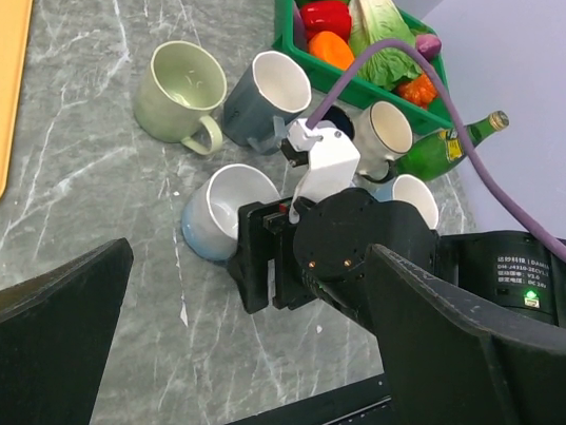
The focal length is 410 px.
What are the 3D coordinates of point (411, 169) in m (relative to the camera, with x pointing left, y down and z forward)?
(-0.212, -0.072, 0.692)

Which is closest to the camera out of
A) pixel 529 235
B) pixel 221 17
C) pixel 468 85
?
pixel 529 235

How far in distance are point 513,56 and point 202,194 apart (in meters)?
0.693

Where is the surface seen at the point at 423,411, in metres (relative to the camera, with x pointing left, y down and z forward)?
(-0.032, 0.046, 0.097)

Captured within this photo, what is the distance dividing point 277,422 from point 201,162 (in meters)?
0.314

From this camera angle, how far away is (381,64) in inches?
26.32

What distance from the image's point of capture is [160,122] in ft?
1.491

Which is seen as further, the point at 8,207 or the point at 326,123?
the point at 8,207

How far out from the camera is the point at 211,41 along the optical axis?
0.591 metres

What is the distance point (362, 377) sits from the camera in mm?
538

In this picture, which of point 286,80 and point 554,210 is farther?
point 554,210

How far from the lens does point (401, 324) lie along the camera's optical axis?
0.112m

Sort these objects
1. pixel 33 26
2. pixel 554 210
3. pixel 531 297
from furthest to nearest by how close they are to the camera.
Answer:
pixel 554 210 → pixel 33 26 → pixel 531 297

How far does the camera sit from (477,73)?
2.756 ft

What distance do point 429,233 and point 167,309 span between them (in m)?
0.291

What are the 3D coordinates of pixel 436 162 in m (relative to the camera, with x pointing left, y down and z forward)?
(-0.240, -0.078, 0.654)

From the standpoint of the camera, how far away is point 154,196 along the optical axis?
0.464 metres

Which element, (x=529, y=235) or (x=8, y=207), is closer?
(x=529, y=235)

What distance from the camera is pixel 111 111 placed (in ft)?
1.538

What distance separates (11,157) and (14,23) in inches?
6.44

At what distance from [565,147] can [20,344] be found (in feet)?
2.771

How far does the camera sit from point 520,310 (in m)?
0.227

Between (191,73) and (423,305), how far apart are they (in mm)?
448
